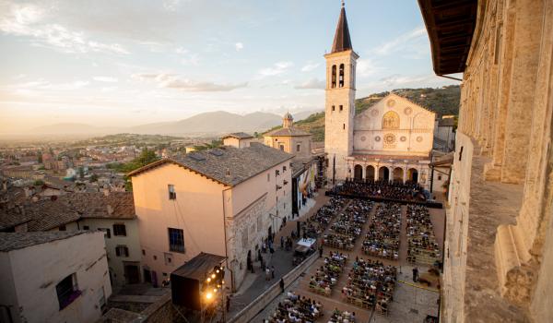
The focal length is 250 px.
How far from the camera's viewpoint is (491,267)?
212cm

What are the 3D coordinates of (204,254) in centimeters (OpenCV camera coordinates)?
(-389, 498, 1357)

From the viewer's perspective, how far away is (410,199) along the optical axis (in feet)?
99.9

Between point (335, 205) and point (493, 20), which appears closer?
point (493, 20)

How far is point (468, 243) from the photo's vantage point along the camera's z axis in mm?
2457

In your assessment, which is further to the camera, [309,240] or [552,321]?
[309,240]

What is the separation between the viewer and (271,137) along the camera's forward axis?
3762 cm

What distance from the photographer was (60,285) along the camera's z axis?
12.5 meters

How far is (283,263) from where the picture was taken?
18953 millimetres

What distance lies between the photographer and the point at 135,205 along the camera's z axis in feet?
58.0

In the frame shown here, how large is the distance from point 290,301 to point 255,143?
16902 mm

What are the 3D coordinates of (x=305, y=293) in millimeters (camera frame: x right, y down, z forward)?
(1706, 7773, 14836)

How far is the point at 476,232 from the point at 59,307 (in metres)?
17.1

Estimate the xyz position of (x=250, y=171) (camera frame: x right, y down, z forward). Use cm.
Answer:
(-197, 72, 1891)

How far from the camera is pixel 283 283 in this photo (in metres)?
15.3

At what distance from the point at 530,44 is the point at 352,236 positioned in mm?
19980

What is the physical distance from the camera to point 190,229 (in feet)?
54.6

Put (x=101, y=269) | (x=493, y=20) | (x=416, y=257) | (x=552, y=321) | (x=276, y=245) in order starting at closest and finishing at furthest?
(x=552, y=321)
(x=493, y=20)
(x=101, y=269)
(x=416, y=257)
(x=276, y=245)

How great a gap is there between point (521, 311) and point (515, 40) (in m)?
3.28

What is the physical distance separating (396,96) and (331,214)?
23329 millimetres

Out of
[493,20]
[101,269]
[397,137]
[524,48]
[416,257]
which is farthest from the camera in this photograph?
[397,137]

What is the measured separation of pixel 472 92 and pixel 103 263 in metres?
20.5

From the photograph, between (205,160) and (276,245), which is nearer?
(205,160)
